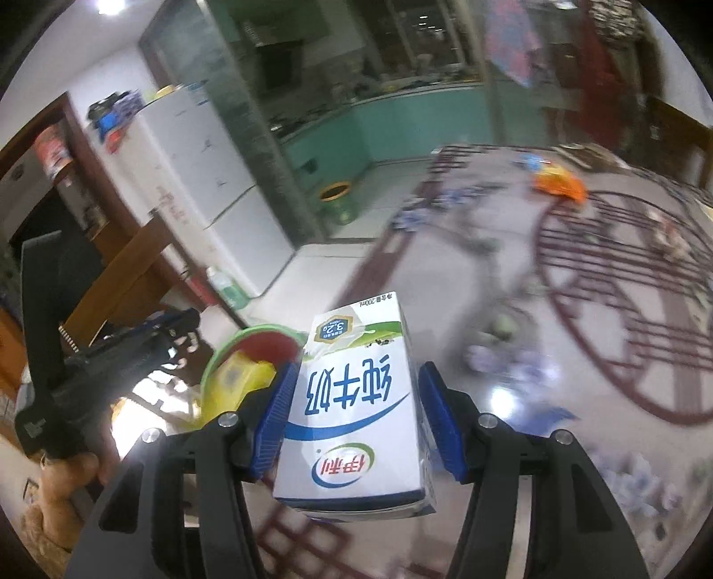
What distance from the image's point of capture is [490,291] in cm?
28.3

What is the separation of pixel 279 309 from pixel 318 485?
1.604m

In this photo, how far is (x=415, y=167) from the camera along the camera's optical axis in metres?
2.373

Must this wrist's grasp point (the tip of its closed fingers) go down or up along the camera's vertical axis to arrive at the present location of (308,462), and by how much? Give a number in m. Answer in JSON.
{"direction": "down", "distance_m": 0.022}

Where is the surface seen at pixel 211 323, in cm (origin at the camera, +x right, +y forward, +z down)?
(-106.5, 180.4, 16.8)

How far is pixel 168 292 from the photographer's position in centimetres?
237.0

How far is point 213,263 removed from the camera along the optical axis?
1631mm

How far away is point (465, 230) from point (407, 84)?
2.764 metres

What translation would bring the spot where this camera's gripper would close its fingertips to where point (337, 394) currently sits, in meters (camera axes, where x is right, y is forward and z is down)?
(-0.009, -0.025, 0.001)

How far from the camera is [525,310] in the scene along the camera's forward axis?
250mm

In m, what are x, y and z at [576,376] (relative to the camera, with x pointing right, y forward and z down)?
(0.199, 0.182, 0.069)

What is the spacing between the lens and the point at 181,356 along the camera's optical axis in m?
0.579

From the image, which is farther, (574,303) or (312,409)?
(574,303)

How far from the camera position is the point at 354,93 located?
2.376 m

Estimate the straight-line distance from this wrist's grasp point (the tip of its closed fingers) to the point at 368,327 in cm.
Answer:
2.4

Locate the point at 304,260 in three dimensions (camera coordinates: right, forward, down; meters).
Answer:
(-0.368, 1.879, -0.275)

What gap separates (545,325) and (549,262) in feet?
0.327

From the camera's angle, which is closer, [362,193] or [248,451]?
[248,451]

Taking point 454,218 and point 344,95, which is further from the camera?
point 344,95

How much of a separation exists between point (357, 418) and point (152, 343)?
0.122 m

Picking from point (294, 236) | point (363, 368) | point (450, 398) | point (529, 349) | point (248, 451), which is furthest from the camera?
point (294, 236)

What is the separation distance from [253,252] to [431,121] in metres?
1.950

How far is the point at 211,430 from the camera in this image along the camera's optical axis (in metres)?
0.067

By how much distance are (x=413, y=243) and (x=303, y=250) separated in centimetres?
168.5

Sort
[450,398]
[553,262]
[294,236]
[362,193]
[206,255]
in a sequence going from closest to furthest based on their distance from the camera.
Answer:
[450,398], [553,262], [206,255], [294,236], [362,193]

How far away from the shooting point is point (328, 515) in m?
0.080

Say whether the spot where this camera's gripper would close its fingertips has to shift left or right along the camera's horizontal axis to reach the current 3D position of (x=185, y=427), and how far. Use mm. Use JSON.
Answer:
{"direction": "left", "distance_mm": 445}
